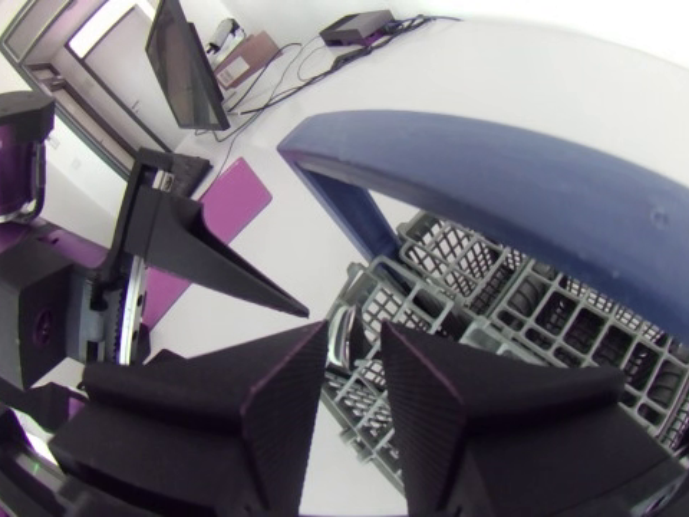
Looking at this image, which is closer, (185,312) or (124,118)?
(185,312)

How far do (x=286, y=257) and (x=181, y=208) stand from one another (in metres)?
0.274

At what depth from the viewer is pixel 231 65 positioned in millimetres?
1660

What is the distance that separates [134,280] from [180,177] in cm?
75.3

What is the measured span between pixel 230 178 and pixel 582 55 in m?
0.678

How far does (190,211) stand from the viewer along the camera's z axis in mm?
140

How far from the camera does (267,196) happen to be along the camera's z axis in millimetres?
506

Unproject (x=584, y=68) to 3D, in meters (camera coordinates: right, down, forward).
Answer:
(0.334, -0.262, 0.304)

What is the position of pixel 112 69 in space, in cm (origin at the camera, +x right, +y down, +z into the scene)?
(-283.8, -220.6, 269.2)

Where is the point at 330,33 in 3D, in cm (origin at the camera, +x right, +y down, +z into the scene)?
(-4.6, -63.6, 76.9)

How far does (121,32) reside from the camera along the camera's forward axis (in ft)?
8.050

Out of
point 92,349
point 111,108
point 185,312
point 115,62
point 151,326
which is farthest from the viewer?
point 111,108

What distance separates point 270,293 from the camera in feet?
0.454

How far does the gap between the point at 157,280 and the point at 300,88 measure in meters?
0.553

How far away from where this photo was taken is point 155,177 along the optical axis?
0.132m

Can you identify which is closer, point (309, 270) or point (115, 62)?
point (309, 270)

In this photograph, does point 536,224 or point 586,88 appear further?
point 586,88

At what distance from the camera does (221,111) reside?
2.093ft

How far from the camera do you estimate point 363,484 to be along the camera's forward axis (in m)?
0.214

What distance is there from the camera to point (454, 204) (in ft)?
0.136

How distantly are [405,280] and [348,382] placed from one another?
2.03 inches

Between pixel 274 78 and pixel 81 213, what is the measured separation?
226.0cm

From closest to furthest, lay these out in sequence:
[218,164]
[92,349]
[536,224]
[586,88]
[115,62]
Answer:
[536,224]
[92,349]
[586,88]
[218,164]
[115,62]
